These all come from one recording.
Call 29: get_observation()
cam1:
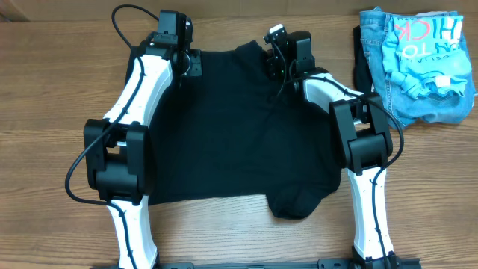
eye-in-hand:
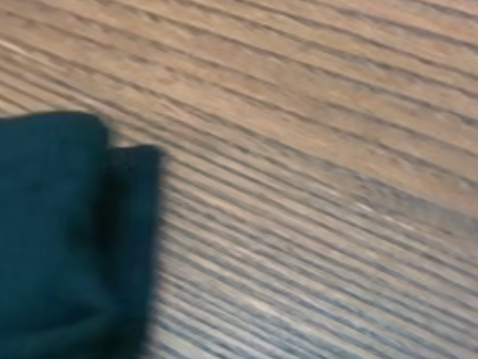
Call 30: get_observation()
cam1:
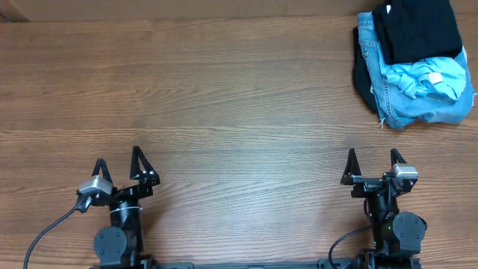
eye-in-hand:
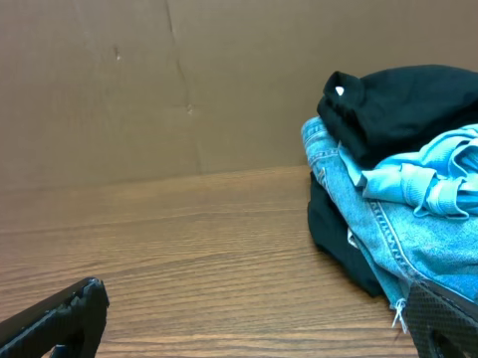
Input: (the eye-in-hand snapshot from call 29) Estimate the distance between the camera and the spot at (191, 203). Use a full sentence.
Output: The camera sees the spot at (191, 203) at a depth of 5 inches.
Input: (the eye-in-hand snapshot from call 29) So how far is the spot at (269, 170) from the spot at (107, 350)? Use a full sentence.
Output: The spot at (269, 170) and the spot at (107, 350) are 2 inches apart.
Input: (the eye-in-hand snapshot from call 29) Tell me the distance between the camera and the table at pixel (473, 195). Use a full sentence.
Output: From where the picture was taken, the table at pixel (473, 195) is about 5 inches away.
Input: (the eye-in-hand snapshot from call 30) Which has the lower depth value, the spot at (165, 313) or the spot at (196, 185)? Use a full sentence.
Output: Comparing how far the spot at (165, 313) and the spot at (196, 185) are from the camera, the nearer is the spot at (165, 313).
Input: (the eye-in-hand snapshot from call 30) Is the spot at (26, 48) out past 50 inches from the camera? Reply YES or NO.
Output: NO
